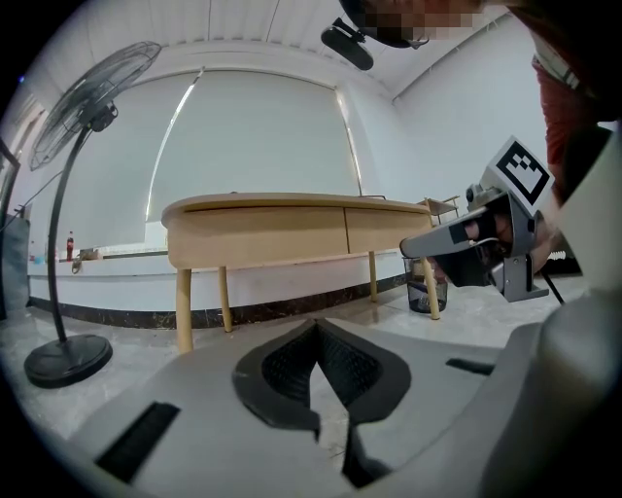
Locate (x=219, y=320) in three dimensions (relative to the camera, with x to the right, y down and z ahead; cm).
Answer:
(-48.1, 38.0, 62.8)

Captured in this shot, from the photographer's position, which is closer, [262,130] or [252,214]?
[252,214]

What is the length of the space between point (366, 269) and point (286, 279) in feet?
1.869

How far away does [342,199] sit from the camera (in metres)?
0.340

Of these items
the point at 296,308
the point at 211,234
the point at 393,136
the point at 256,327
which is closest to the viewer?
the point at 211,234

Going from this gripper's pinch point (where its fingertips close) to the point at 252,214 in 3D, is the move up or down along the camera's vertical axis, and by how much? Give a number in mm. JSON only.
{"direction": "up", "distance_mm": 121}

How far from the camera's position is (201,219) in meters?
0.268

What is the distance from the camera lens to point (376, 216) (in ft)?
1.334

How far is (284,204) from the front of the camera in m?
0.315

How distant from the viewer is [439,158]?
4.680ft

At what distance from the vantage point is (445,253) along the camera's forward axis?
130 millimetres

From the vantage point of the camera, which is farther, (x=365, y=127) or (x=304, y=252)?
(x=365, y=127)

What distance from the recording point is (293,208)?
0.331 m

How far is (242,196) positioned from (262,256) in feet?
0.421

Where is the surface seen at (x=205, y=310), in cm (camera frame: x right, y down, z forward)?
(-54.7, 32.9, 61.3)

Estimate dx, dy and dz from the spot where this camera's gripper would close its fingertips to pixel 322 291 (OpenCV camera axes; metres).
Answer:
(0.042, 0.219, 0.750)

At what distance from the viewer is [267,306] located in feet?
2.394

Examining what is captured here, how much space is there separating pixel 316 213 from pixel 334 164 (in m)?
1.223

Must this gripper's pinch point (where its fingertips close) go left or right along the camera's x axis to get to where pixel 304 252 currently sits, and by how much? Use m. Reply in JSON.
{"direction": "left", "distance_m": 0.029}

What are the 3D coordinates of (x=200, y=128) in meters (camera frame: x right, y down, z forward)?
(-0.958, -0.991, 0.867)

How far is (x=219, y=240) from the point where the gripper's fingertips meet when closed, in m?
0.273

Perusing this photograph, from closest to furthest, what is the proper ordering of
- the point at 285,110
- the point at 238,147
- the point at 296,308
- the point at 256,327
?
the point at 256,327
the point at 296,308
the point at 238,147
the point at 285,110

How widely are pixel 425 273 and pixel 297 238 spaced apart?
54.8 centimetres

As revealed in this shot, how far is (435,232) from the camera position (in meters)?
0.134

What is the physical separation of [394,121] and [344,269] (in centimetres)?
248.9

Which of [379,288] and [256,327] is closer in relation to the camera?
[256,327]

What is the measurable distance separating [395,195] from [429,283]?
3.560 feet
